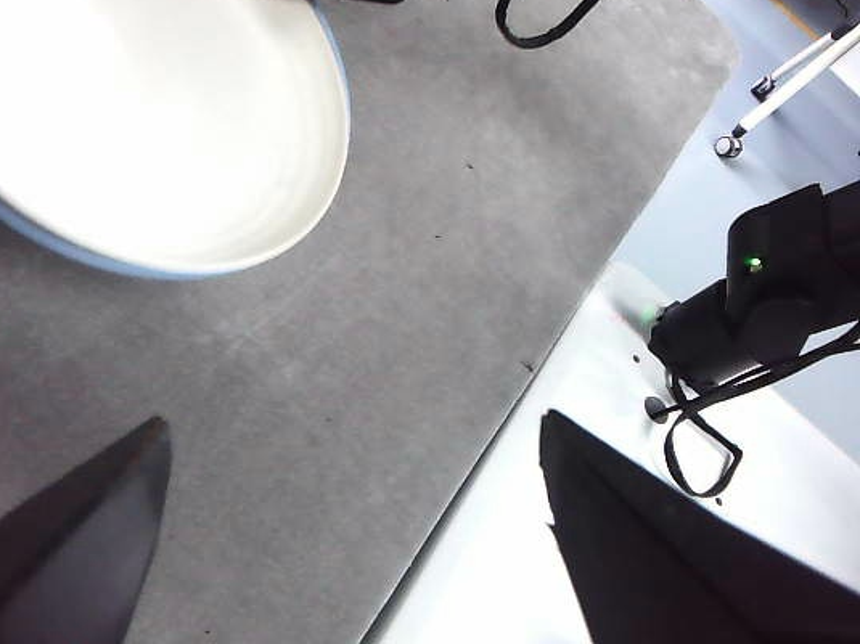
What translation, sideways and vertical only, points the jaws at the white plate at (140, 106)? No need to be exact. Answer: 11cm left, 2cm up.
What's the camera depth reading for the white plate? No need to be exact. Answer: About 35cm.
